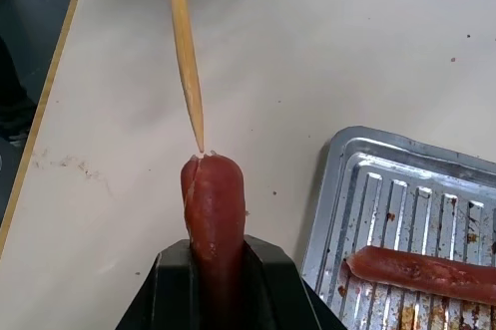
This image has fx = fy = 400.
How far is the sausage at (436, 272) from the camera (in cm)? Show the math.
True size ≈ 1.6 cm
Edges: (432, 293), (439, 259)
Apparent size = sqrt((439 - 432)^2 + (293 - 259)^2) = 35 px
Distance = focal length * true size / apparent size = 400 * 1.6 / 35 = 18.3 cm
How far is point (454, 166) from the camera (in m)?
0.204
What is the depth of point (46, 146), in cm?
23.4
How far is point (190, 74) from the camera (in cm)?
11.0
